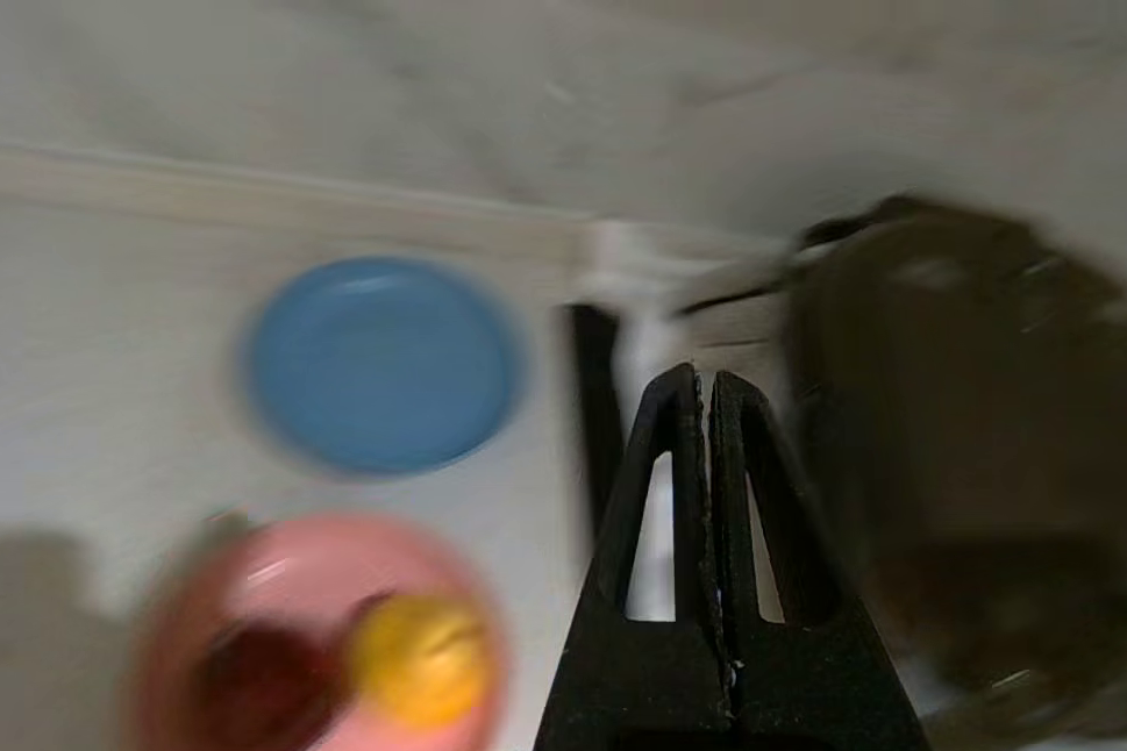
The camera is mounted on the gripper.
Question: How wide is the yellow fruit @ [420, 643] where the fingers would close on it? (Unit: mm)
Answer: 82 millimetres

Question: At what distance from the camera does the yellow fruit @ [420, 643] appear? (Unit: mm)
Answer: 409 millimetres

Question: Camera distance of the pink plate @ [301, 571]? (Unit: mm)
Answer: 457 millimetres

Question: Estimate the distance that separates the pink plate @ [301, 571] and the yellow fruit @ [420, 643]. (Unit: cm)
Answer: 10.2 centimetres

